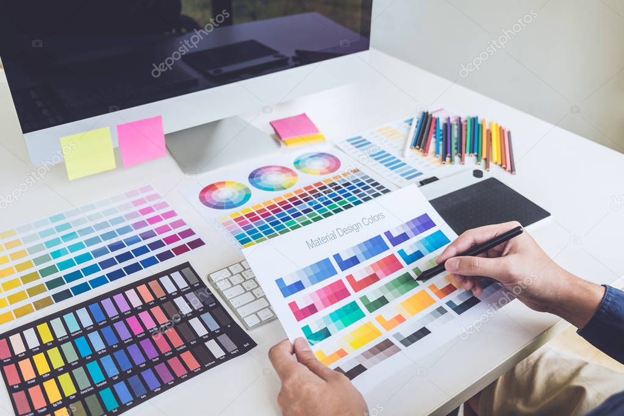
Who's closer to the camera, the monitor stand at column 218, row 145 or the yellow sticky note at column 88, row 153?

the yellow sticky note

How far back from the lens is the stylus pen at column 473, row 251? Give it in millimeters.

991 millimeters

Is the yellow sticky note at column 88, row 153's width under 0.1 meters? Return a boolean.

true

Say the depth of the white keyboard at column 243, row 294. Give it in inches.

38.6 inches

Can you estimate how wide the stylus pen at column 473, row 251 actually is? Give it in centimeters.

1.1 centimeters

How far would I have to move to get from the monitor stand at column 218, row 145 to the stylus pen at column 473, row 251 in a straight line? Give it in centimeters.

49.2 centimeters

